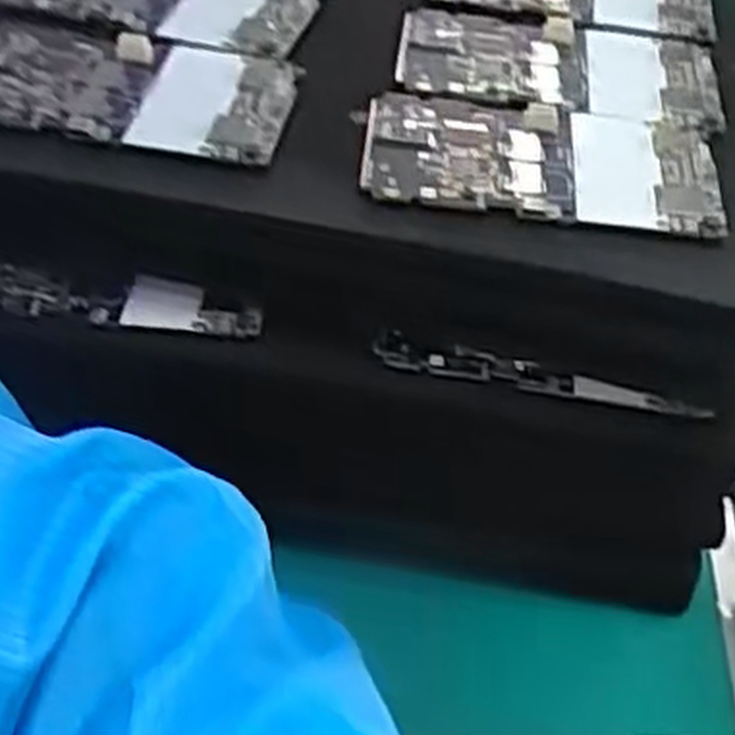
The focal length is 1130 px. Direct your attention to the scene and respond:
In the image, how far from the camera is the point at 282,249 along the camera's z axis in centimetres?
40.1

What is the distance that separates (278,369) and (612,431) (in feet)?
0.421

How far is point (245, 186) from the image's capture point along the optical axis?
0.400 m

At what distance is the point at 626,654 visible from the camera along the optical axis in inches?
19.80

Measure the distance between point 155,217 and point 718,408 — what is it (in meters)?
0.220

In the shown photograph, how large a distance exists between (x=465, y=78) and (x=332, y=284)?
4.04 inches

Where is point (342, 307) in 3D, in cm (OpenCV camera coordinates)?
(-0.9, -2.2, 42.1)

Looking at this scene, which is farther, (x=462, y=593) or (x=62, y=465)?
(x=462, y=593)

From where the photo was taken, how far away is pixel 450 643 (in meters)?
0.515

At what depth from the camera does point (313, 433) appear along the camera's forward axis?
45.3 centimetres

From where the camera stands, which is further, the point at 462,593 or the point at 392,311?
the point at 462,593

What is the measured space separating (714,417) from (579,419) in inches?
2.12

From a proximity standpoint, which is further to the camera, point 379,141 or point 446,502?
point 446,502

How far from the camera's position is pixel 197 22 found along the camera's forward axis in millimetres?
456

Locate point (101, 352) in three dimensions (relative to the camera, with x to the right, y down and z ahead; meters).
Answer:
(-0.103, -0.006, 0.437)

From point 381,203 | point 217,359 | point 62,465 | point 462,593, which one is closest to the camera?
point 62,465

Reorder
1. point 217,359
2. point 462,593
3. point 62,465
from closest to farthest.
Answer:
point 62,465, point 217,359, point 462,593

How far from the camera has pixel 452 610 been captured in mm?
504

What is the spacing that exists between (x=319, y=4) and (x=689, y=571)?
0.922ft

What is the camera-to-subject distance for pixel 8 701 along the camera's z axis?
1.004ft

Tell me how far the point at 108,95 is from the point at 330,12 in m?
0.098

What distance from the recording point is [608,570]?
0.477 meters

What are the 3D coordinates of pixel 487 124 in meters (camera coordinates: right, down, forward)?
(0.044, -0.090, 0.426)
